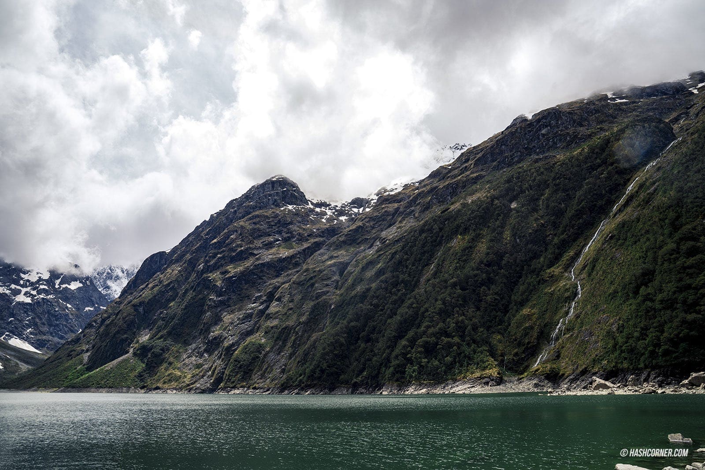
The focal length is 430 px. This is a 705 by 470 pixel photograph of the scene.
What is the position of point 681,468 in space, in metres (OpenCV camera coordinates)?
(30.02, 21.29, 39.03)

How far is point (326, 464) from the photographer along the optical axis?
51781 millimetres

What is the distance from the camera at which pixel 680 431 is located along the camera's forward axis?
57969mm

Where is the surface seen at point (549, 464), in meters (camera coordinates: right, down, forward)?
(21.17, 24.69, 45.97)

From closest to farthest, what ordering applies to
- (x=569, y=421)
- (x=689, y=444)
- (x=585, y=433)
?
(x=689, y=444) → (x=585, y=433) → (x=569, y=421)

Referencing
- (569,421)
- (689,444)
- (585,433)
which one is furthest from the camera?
(569,421)

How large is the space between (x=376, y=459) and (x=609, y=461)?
2590 centimetres

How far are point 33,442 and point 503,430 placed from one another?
79.0 m

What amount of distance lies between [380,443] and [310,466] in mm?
16431

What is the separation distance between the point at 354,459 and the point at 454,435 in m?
21.4

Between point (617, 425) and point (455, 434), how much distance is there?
81.6ft

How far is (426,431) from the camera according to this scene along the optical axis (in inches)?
2928

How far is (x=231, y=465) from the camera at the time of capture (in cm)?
5322

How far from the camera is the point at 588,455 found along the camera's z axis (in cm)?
4884

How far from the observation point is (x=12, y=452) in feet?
208

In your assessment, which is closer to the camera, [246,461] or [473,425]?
[246,461]

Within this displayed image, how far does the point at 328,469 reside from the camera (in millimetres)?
49375

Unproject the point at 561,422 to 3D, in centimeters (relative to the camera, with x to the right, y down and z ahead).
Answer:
(3663, 3288, 7519)

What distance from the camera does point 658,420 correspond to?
67.9 metres

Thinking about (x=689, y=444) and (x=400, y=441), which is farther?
(x=400, y=441)

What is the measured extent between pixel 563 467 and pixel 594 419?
1468 inches

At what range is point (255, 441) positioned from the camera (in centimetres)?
7125

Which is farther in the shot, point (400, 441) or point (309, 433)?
point (309, 433)
